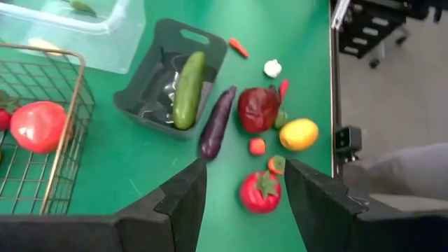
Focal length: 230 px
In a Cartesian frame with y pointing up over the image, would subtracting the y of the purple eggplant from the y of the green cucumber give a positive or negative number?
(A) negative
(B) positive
(B)
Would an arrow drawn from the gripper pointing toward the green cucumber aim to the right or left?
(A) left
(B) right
(A)
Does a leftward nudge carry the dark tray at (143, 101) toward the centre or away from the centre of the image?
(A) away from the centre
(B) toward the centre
(A)
